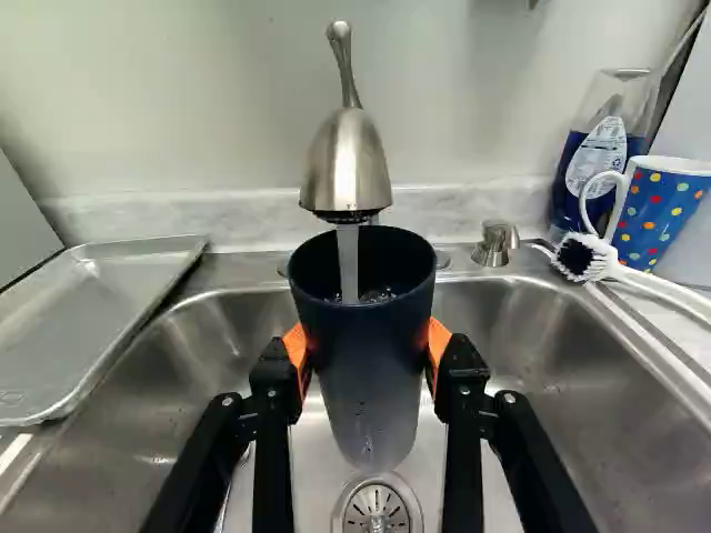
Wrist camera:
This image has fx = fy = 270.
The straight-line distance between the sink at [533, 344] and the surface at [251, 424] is 39.2 centimeters.
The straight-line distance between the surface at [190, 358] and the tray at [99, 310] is 15.0 centimeters.
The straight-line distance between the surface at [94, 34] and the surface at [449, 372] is 55.6 centimeters.
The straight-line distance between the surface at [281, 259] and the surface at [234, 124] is 20.5 centimeters.
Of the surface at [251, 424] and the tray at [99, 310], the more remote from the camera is the tray at [99, 310].
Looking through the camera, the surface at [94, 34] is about 31.5 centimeters away.
